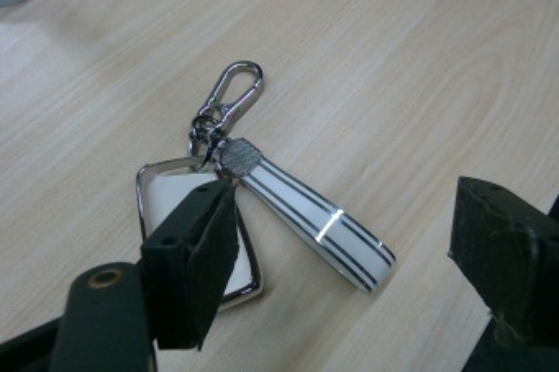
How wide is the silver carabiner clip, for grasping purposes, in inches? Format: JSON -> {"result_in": 0.7}
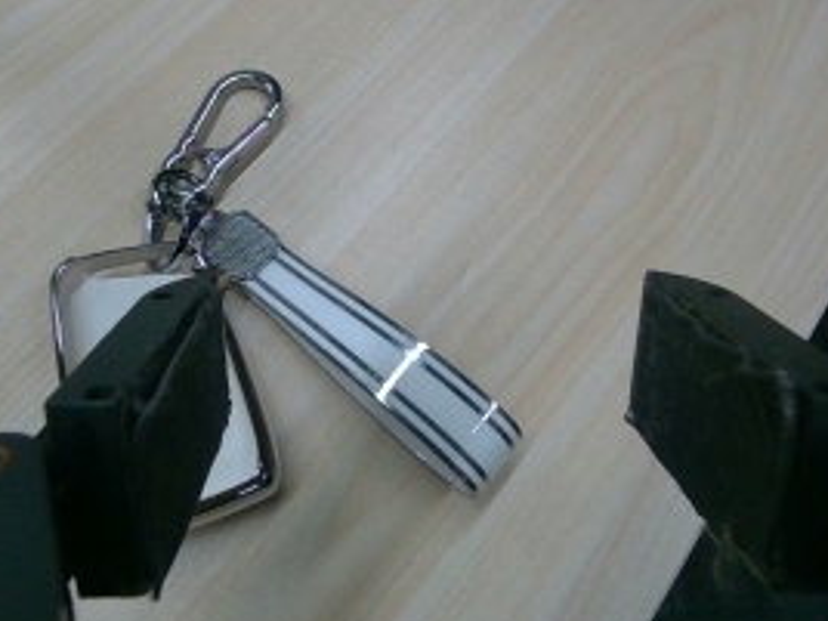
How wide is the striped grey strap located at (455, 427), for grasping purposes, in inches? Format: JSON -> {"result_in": 0.7}
